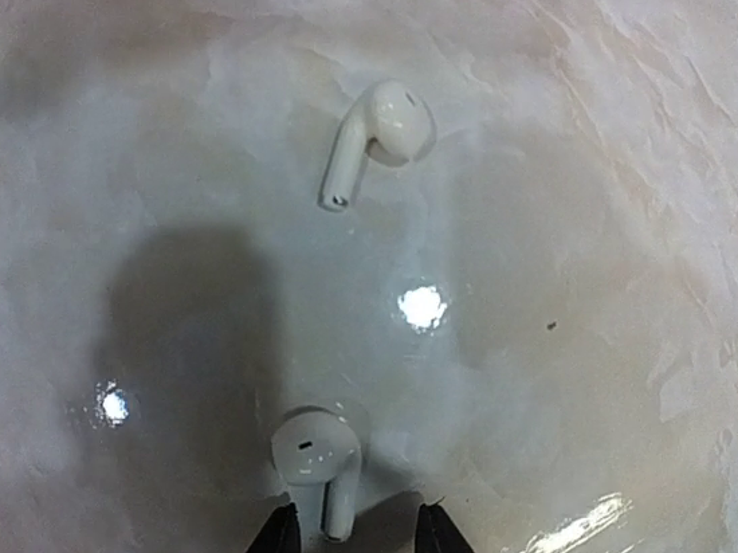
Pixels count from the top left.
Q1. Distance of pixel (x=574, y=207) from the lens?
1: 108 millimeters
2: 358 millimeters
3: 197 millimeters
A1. 1

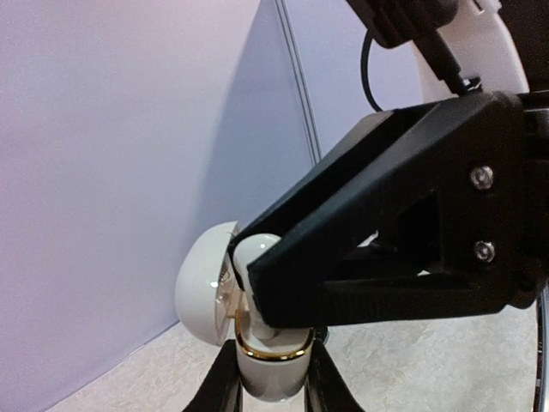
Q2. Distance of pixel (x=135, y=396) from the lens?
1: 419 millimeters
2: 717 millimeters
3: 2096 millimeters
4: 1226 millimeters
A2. 1

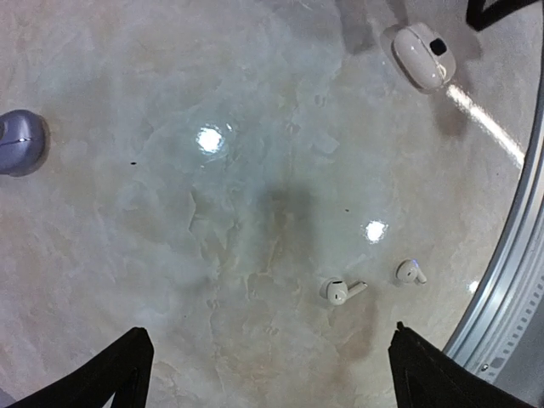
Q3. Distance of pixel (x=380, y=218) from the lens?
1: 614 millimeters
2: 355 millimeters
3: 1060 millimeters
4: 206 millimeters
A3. 4

